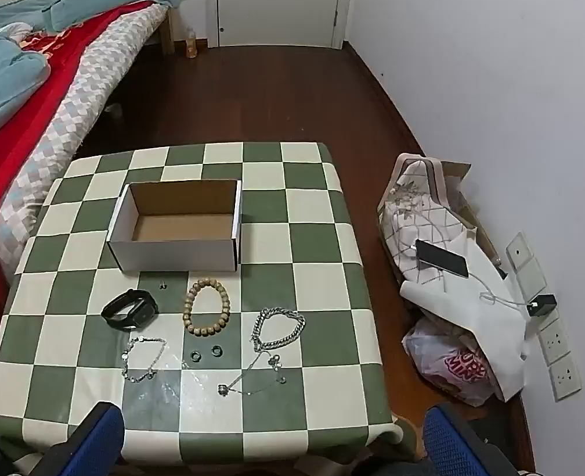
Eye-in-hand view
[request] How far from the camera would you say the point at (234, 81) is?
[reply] 1.839 meters, roughly.
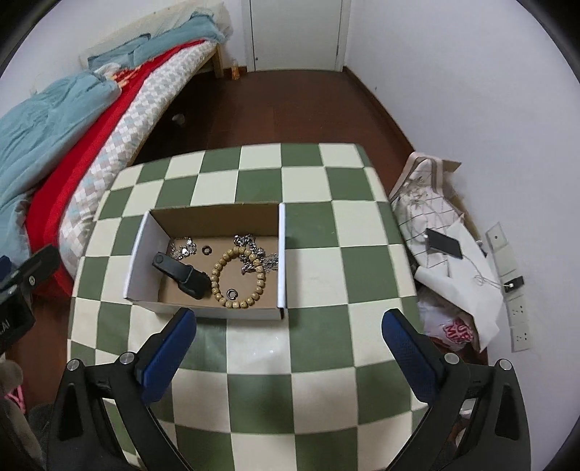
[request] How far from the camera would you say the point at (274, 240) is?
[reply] 0.302 meters, roughly.
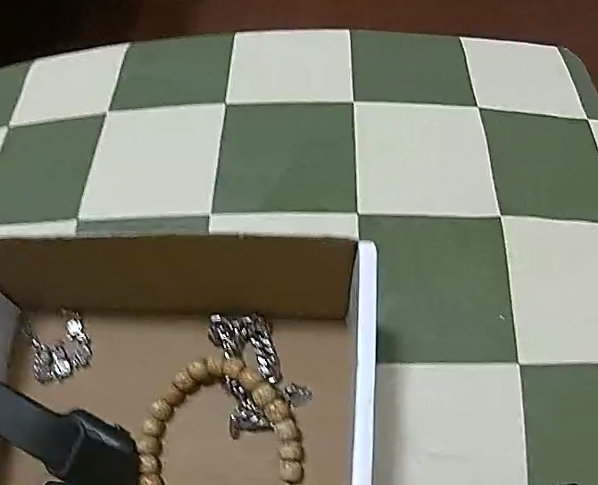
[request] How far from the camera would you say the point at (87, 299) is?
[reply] 0.242 meters, roughly.
